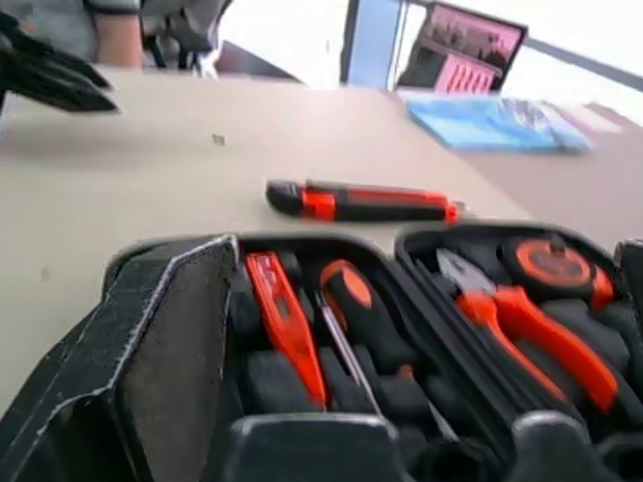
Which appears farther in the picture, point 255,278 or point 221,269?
point 255,278

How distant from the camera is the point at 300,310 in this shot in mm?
294

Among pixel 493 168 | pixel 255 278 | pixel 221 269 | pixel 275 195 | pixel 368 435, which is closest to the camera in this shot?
pixel 368 435

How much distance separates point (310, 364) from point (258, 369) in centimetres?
2.2

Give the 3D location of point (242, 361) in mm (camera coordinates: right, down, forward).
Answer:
(-34, 52, 280)

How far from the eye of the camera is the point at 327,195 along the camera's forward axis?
17.22 inches

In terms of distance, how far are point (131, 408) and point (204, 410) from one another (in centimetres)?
2.2

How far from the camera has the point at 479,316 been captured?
0.997 ft

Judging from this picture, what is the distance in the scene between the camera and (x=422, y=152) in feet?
2.008

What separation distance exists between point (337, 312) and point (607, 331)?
0.451 feet

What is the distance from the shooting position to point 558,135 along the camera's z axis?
70.1cm

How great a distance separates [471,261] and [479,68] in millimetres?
806

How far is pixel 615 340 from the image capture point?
0.298 metres

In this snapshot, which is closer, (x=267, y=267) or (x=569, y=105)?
(x=267, y=267)

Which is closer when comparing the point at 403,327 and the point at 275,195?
the point at 403,327

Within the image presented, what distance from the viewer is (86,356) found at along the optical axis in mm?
64

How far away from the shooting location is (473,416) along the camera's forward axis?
0.820 ft

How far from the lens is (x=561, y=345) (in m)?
0.291

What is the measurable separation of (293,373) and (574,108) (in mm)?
773

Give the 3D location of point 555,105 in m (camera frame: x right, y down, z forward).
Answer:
(0.338, -0.198, 0.877)

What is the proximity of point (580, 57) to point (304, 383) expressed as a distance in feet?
3.228

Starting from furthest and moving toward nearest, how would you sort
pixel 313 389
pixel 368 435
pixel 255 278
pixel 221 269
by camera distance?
pixel 255 278 → pixel 313 389 → pixel 221 269 → pixel 368 435

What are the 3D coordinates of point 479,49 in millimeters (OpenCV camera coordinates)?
(277, -337, 1078)
